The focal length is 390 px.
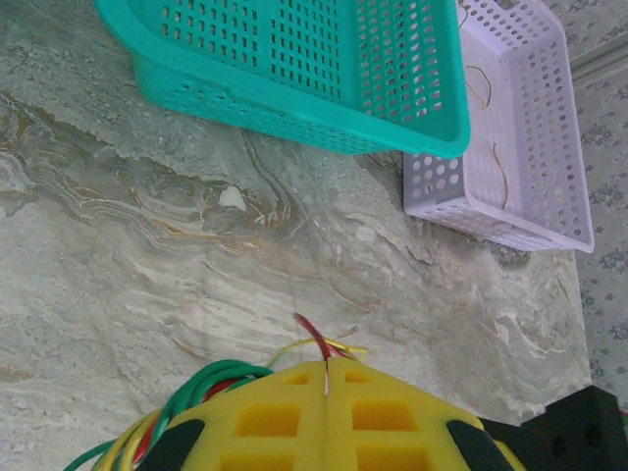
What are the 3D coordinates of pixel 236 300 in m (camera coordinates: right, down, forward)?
(-0.059, 0.047, 0.279)

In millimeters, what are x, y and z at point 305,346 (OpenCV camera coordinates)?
(-10, 87, 303)

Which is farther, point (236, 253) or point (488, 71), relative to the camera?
point (488, 71)

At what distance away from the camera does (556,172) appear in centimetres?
51.0

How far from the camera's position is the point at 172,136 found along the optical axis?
0.900 ft

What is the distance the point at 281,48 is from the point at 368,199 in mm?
158

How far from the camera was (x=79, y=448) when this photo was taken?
21.1cm

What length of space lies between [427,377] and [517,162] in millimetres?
350

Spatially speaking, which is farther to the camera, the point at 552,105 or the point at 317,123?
the point at 552,105

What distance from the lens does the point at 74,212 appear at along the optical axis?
0.756 feet

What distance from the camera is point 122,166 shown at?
25.1 cm

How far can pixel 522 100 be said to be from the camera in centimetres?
56.5

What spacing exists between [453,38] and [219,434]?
0.347 metres

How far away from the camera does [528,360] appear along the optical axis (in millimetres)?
481

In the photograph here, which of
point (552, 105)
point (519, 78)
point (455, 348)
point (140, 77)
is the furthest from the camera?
point (519, 78)

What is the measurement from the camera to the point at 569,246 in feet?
1.429

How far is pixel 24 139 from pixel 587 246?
21.09 inches
